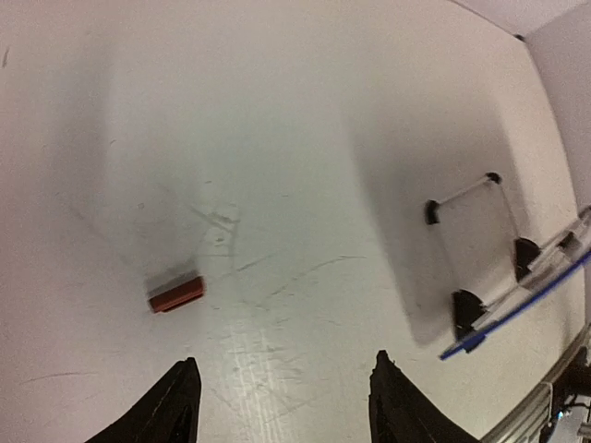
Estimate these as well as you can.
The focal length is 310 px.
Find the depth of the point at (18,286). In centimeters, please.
approx. 16.8 centimeters
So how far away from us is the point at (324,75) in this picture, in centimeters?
approx. 29.1 centimeters
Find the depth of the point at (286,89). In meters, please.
approx. 0.272 meters
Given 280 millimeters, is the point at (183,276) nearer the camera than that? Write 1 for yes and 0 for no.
1
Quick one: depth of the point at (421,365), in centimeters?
approx. 28.0 centimeters
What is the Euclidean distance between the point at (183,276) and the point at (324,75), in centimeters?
approx. 22.8 centimeters
